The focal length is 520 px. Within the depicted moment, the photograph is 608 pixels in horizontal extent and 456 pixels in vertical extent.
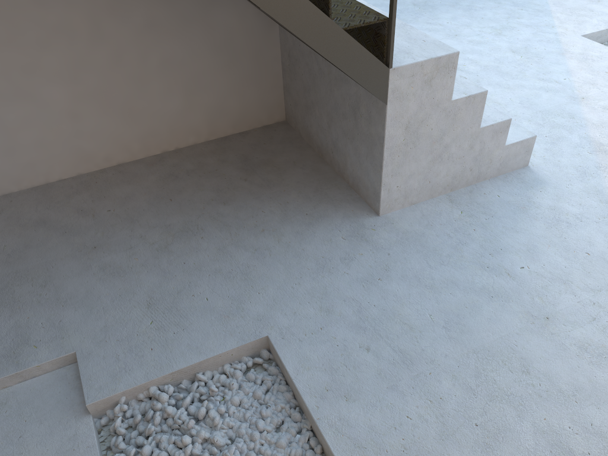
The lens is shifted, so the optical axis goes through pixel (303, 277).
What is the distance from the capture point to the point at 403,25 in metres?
2.42

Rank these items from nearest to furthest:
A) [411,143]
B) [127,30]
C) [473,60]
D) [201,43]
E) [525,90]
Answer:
[411,143]
[127,30]
[201,43]
[525,90]
[473,60]

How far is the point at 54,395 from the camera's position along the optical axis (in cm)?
198

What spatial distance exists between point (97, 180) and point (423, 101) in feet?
5.95

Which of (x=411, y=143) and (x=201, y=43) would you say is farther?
(x=201, y=43)

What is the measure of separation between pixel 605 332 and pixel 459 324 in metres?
0.54

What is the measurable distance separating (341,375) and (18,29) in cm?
216

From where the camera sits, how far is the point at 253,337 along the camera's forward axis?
6.77 feet

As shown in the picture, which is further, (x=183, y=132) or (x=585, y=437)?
(x=183, y=132)

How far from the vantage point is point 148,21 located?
264 cm

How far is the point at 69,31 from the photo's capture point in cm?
252

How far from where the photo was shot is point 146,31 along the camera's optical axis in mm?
2673

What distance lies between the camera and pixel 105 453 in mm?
1857

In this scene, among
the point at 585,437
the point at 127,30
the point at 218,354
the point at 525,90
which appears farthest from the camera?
the point at 525,90

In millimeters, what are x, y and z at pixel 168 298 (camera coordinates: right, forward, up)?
(-577, 2241, -89)

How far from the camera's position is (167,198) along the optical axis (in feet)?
9.11

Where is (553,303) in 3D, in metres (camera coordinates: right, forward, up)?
(1.01, 2.12, -0.11)

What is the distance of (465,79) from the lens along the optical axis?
2466mm

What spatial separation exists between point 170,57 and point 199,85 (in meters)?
0.22

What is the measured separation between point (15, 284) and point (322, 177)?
1.59m

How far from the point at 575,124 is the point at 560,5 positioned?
222 cm

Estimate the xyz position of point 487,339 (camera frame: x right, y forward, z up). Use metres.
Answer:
(0.70, 2.00, -0.24)
